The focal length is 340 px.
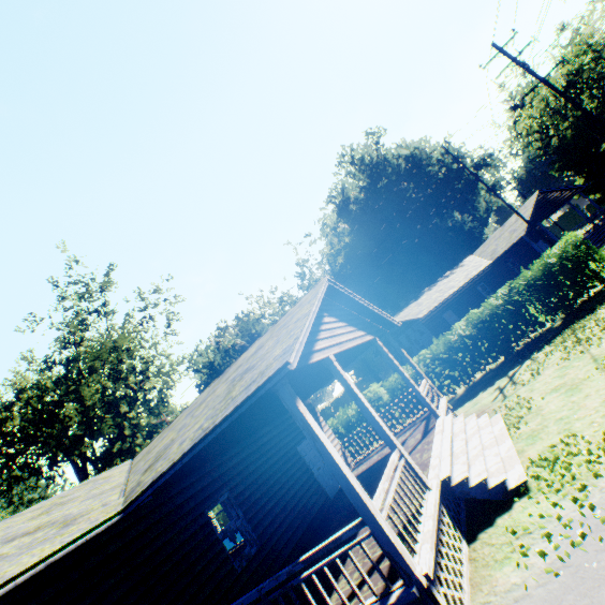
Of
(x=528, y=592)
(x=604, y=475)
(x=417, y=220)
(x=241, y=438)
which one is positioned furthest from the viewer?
(x=417, y=220)

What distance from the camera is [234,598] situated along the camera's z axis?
808 centimetres

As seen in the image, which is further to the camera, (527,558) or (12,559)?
(12,559)

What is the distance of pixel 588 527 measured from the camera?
495cm

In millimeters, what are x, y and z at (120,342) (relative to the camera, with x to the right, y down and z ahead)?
(-15847, 3467, 30827)

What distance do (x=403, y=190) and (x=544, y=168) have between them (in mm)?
53018

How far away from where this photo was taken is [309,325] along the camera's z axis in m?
6.95

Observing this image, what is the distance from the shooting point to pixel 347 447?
19.7m

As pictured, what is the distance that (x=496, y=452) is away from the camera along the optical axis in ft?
27.0

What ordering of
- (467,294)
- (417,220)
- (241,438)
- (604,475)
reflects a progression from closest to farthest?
(604,475) < (241,438) < (467,294) < (417,220)

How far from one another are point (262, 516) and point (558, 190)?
36.4 meters

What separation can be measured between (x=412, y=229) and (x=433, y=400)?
39.2 metres

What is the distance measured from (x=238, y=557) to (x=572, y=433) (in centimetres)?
1520

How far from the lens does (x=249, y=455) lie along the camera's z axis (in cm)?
1135

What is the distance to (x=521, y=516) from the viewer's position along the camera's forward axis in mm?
6279

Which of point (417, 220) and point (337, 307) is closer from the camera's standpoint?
point (337, 307)

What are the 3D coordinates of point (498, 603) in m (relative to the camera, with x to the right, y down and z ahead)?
(2.85, 4.35, 5.08)

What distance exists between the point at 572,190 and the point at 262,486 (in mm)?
37559

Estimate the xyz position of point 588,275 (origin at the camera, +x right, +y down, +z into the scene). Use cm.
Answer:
(1279, -123, 1484)

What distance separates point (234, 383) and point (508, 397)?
32.5 feet

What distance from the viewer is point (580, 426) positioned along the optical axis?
7321 mm

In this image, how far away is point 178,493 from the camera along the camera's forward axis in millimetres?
8772
